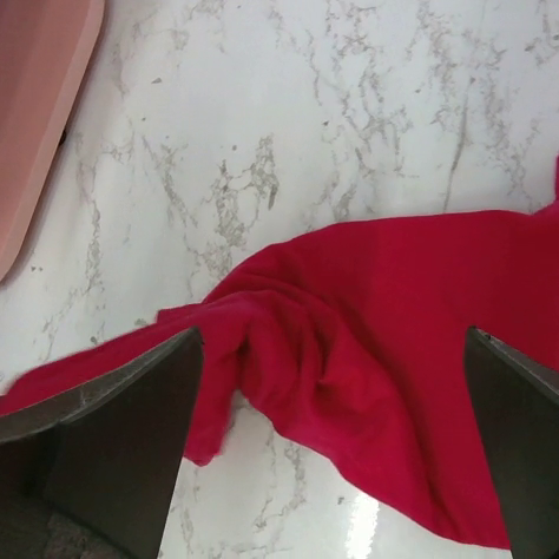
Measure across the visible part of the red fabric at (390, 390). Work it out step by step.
Real size ≈ 20.3 cm
Endpoints: (335, 227), (439, 534)
Size in pixels = √((439 − 335)² + (534 − 227)²) = 324 px
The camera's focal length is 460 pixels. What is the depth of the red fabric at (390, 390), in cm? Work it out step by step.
Distance from the camera = focal length × real size / size in pixels = 460 × 20.3 / 324 = 28.8 cm
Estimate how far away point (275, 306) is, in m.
0.290
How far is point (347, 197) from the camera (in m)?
0.331
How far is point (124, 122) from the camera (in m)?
0.444
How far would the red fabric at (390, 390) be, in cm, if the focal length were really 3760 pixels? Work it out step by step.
Distance from the camera = focal length × real size / size in pixels = 3760 × 20.3 / 324 = 235.6 cm
